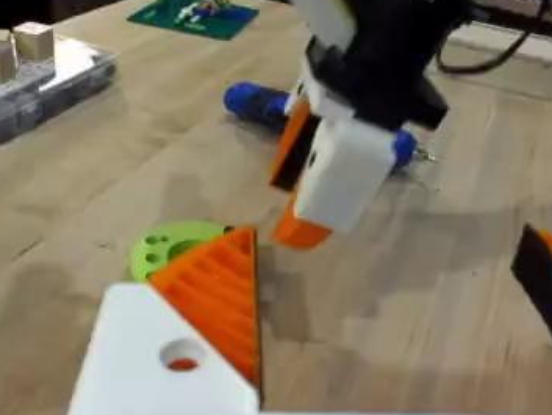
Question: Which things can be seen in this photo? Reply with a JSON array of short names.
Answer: ["wooden table", "clear plastic box", "wooden blocks", "green board", "blue screwdriver", "lime green disc with holes", "white and orange gripper fingers", "black cable"]

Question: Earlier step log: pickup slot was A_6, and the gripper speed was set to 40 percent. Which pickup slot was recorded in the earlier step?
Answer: The pickup slot recorded was A_6.

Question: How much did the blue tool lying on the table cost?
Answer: Can't tell from the photo.

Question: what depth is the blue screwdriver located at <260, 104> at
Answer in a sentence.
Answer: The blue screwdriver located at <260, 104> sits about 59.7 cm away.

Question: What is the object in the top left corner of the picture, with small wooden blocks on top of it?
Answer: It is a clear plastic box.

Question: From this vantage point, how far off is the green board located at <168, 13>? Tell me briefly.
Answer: 89.8 cm or so.

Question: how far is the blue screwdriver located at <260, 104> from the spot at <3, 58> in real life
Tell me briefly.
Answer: About 25.5 cm.

